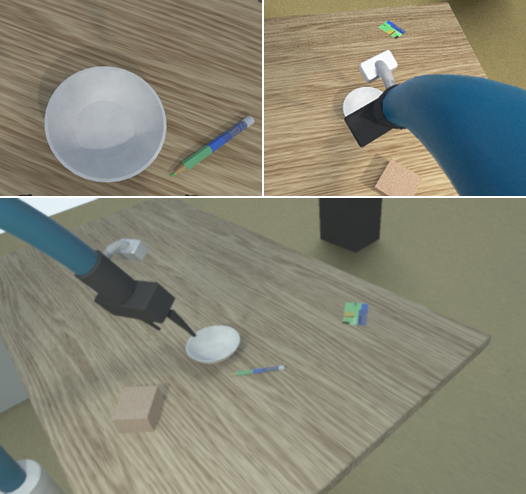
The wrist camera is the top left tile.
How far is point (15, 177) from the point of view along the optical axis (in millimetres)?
273

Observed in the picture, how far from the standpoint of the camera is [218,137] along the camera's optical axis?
318mm

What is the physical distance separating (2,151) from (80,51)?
14.6 centimetres

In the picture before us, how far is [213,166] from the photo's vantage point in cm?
30.9

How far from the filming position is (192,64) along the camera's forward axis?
36.0 centimetres

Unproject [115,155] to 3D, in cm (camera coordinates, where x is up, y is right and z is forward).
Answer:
(-6.0, -1.7, 29.3)

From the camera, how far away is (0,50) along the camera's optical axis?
32.8cm

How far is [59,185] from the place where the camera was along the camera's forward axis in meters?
0.28

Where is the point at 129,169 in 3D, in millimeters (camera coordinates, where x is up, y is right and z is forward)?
(-69, -2, 271)

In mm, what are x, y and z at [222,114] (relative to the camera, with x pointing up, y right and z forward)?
(-19, 106, 337)

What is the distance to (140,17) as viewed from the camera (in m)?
0.38

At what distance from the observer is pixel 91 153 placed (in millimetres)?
290

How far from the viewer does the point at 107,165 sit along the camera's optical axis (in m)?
0.28
